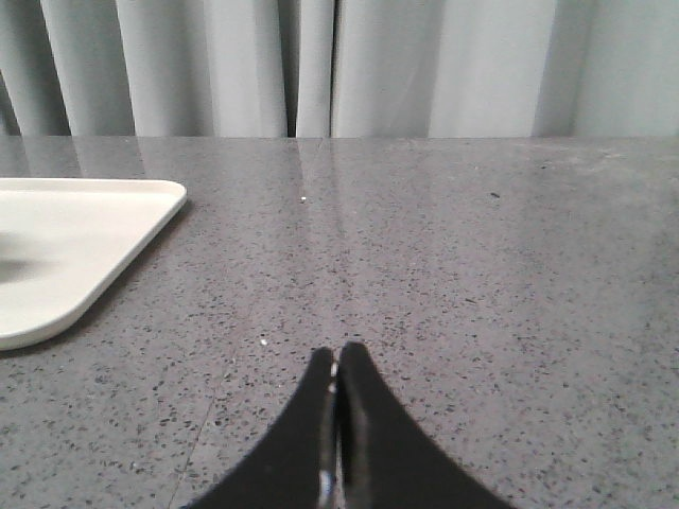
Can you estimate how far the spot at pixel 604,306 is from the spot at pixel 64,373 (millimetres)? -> About 277 mm apart.
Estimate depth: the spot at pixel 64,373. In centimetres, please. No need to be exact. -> 25 cm, roughly.
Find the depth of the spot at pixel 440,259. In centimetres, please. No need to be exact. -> About 34 cm from the camera.
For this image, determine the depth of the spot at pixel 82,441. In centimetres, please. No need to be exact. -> Roughly 21 cm.
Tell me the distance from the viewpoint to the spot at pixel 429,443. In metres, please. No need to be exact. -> I'd say 0.08 m.
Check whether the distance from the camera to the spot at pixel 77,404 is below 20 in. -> Yes.
